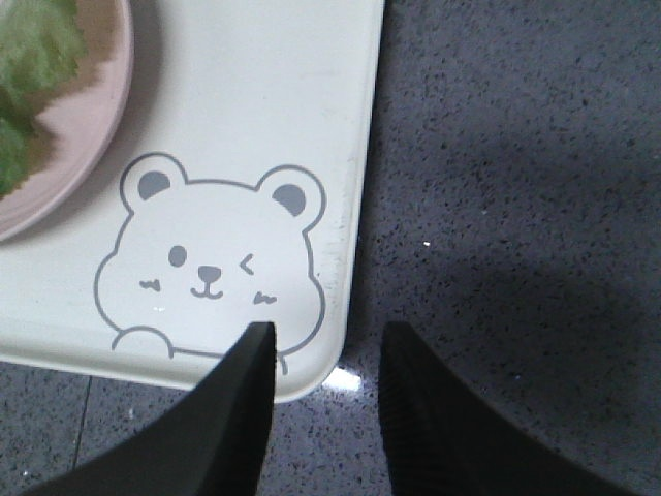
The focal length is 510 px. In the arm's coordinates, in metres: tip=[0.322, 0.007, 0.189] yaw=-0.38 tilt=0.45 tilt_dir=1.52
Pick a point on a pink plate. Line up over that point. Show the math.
Pink plate: at (76, 124)
Where the gripper would land: (365, 309)
Gap right in the picture ≈ -0.145 m
Gap up in the picture ≈ 0.088 m
Picture right, in the arm's axes = (cos(yaw), sin(yaw)) = (cos(-0.38), sin(-0.38)) = (0.929, -0.371)
Picture up, in the arm's axes = (-sin(yaw), cos(yaw)) = (0.371, 0.929)
Move = gap right · picture right + gap up · picture up = -0.145 · (0.929, -0.371) + 0.088 · (0.371, 0.929) = (-0.102, 0.136) m
Target = tip + move = (0.322, 0.007) + (-0.102, 0.136) = (0.220, 0.143) m
Distance to move = √((-0.102)² + 0.136²) = 0.170 m
Lined up before the move (within 0.02 m)? 0.170 ≥ 0.02, so no
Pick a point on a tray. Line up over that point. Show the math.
Tray: at (212, 222)
Where the gripper would land: (365, 309)
Gap right in the picture ≈ -0.076 m
Gap up in the picture ≈ 0.040 m
Picture right, in the arm's axes = (cos(yaw), sin(yaw)) = (cos(-0.38), sin(-0.38)) = (0.929, -0.371)
Picture up, in the arm's axes = (-sin(yaw), cos(yaw)) = (0.371, 0.929)
Move = gap right · picture right + gap up · picture up = -0.076 · (0.929, -0.371) + 0.040 · (0.371, 0.929) = (-0.056, 0.065) m
Target = tip + move = (0.322, 0.007) + (-0.056, 0.065) = (0.266, 0.072) m
Distance to move = √((-0.056)² + 0.065²) = 0.086 m
Lined up before the move (within 0.02 m)? 0.086 ≥ 0.02, so no
